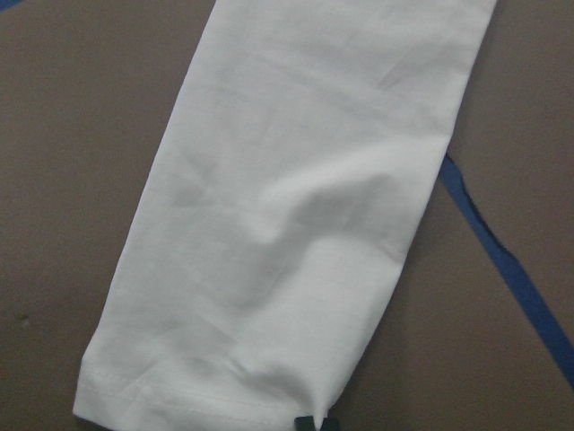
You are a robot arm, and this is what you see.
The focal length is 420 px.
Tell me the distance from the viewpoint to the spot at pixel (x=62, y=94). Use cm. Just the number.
21.6
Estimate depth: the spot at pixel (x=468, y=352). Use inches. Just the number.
7.2
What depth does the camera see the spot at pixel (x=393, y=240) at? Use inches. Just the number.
7.6
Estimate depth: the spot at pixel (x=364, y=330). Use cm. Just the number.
18.4
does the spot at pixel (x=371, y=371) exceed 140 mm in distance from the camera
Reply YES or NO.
YES
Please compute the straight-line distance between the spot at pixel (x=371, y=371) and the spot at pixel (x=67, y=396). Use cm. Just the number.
13.4
